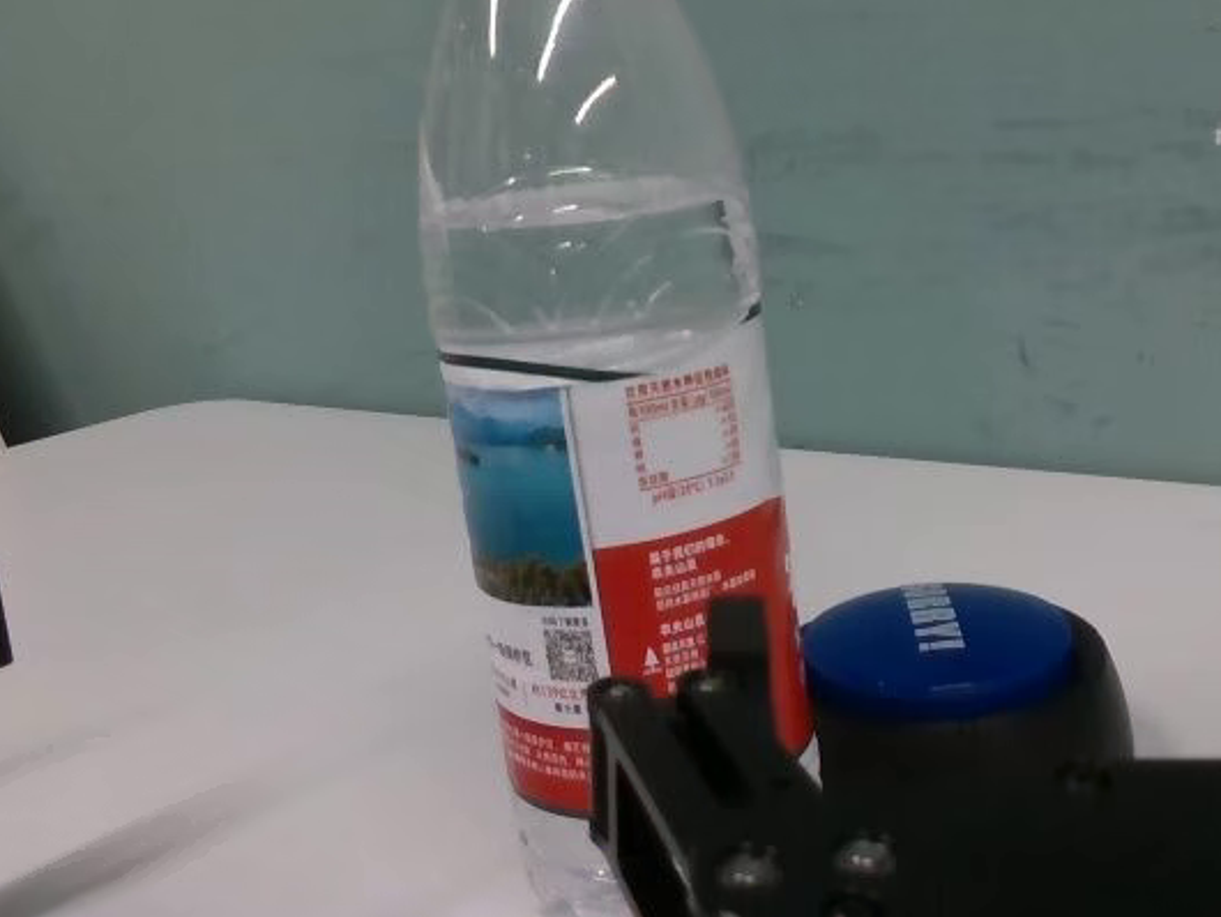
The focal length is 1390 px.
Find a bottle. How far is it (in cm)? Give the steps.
Position in the image: (590, 243)
Edges: (449, 410), (765, 375)
Size in pixels = sqrt((765 - 449)^2 + (410 - 375)^2) = 318 px
Physical size ≈ 6.0 cm
Distance = focal length * physical size / size in pixels = 1390 * 6.0 / 318 = 26.2 cm
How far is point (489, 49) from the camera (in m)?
0.247
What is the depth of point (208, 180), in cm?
89.6
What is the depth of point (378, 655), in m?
0.461
